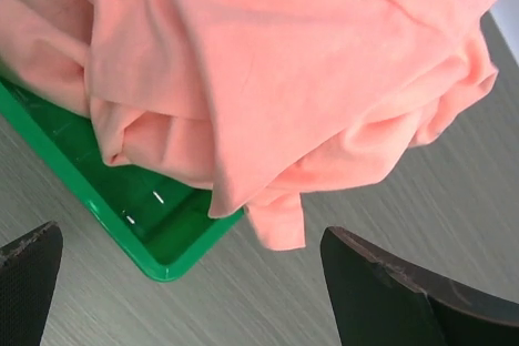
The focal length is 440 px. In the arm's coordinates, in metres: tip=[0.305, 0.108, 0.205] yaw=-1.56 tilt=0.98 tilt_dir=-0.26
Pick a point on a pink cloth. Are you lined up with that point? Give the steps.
Pink cloth: at (262, 58)
Where the gripper would land, going straight down: (120, 219)
Gap right in the image ≈ 0.056 m
Gap up in the image ≈ 0.084 m
Image right, in the arm's axes = (cos(yaw), sin(yaw)) = (cos(-1.56), sin(-1.56)) = (0.011, -1.000)
Image up, in the arm's axes = (-sin(yaw), cos(yaw)) = (1.000, 0.011)
Move = gap right × image right + gap up × image up = 0.056 × (0.011, -1.000) + 0.084 × (1.000, 0.011) = (0.085, -0.055) m
Goal = tip + move = (0.305, 0.108) + (0.085, -0.055) = (0.390, 0.053) m
Length of the move = √(0.085² + (-0.055)²) = 0.101 m
Lined up (within 0.02 m)? 0.101 ≥ 0.02, so no
